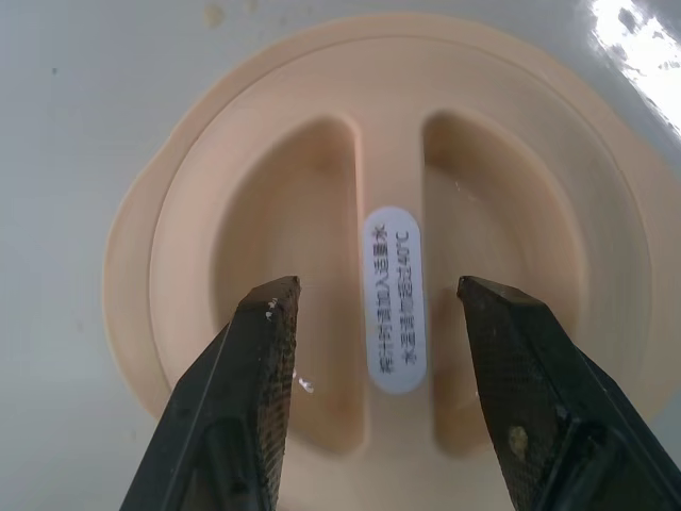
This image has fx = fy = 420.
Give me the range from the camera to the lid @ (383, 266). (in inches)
3.6 in

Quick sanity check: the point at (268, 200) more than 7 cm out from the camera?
yes

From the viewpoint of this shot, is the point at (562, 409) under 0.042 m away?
no

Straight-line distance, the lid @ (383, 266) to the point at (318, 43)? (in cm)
6.0 cm

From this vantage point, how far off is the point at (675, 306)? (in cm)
9.9 cm

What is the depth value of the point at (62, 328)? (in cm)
12.2 cm

